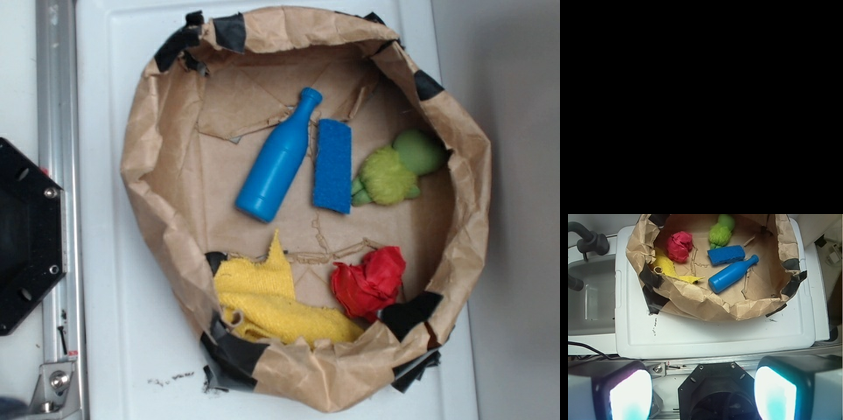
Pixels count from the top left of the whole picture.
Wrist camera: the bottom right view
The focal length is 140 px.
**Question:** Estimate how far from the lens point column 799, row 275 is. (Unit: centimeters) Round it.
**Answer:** About 17 cm.

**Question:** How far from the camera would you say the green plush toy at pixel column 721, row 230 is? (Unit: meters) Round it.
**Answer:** Its depth is about 0.26 m.

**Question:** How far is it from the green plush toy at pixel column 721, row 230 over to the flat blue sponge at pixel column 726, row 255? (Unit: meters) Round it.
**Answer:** 0.05 m or so.

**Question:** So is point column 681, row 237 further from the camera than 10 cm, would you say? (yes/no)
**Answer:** Yes.

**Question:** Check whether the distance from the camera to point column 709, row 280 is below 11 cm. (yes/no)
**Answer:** No.

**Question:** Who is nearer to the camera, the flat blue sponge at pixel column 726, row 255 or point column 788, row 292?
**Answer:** Point column 788, row 292, I think.

